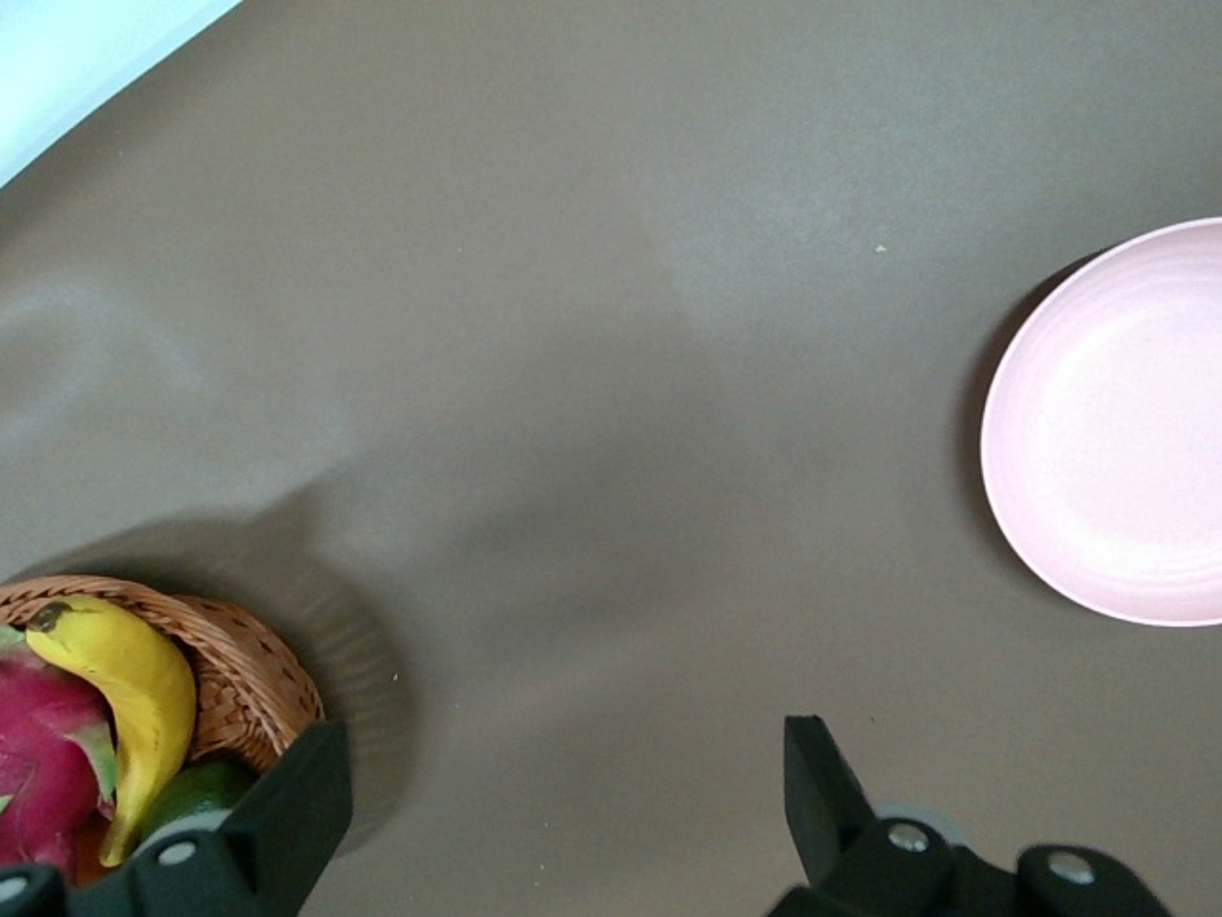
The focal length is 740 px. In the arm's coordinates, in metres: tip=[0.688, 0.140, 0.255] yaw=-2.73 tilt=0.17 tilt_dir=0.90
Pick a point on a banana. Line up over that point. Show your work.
Banana: pixel (83, 635)
Where the gripper would land: (662, 478)
Offset right in the image ≈ -0.267 m
Offset up in the image ≈ -0.057 m
Image right, in the arm's axes = (cos(yaw), sin(yaw)) = (cos(-2.73), sin(-2.73)) = (-0.916, -0.400)
Image up, in the arm's axes = (-sin(yaw), cos(yaw)) = (0.400, -0.916)
Move = offset right × image right + offset up × image up = -0.267 × (-0.916, -0.400) + (-0.057) × (0.400, -0.916) = (0.222, 0.159) m
New position = tip + move = (0.688, 0.140) + (0.222, 0.159) = (0.910, 0.299) m
Length of the move = √(0.222² + 0.159²) = 0.273 m
Lined up before the move (within 0.02 m)? 0.273 ≥ 0.02, so no
